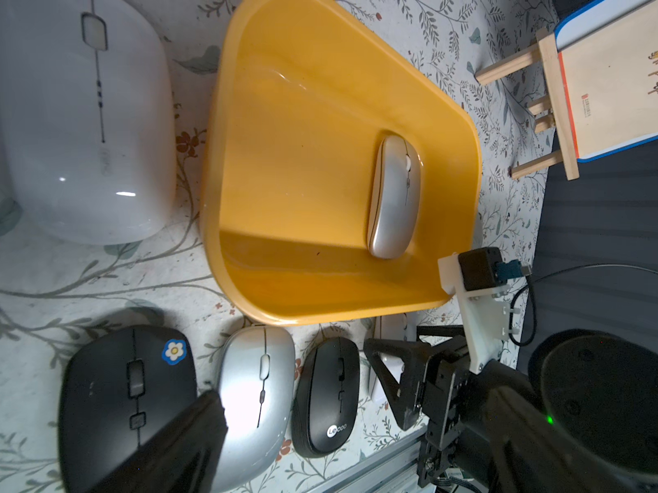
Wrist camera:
If your gaze crosses the photo side to side and lands on the big white mouse at (83,120) earlier than the silver mouse at (395,196), which edge is it heading toward, left or right?
[A] right
[B] left
A

Would pushing the big white mouse at (83,120) away from the silver mouse at (395,196) send it rightward in this image?
[A] no
[B] yes
A

